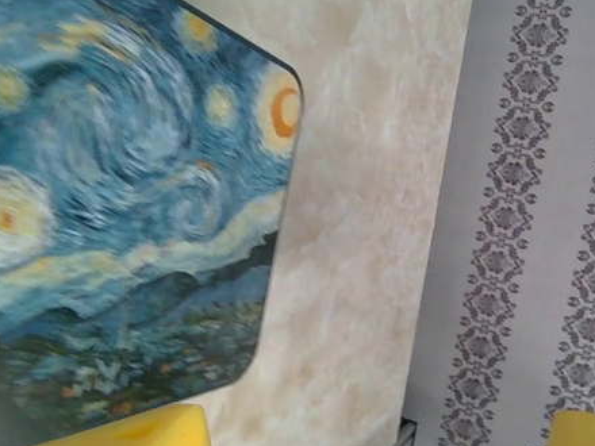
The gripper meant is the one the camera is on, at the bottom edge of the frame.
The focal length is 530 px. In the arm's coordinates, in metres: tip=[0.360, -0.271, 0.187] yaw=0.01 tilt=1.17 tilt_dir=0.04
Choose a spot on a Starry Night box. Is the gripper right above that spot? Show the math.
Starry Night box: pixel (123, 127)
Spot straight below the gripper: (22, 315)
Offset right in the image ≈ 0.038 m
Offset up in the image ≈ 0.038 m
Image right, in the arm's axes = (cos(yaw), sin(yaw)) = (cos(0.01), sin(0.01)) = (1.000, 0.010)
Image up, in the arm's axes = (-sin(yaw), cos(yaw)) = (-0.010, 1.000)
Move = offset right × image right + offset up × image up = 0.038 × (1.000, 0.010) + 0.038 × (-0.010, 1.000) = (0.038, 0.038) m
New position = tip + move = (0.360, -0.271) + (0.038, 0.038) = (0.398, -0.233) m
Distance to move = √(0.038² + 0.038²) = 0.054 m
Lined up (within 0.02 m)? 0.054 ≥ 0.02, so no
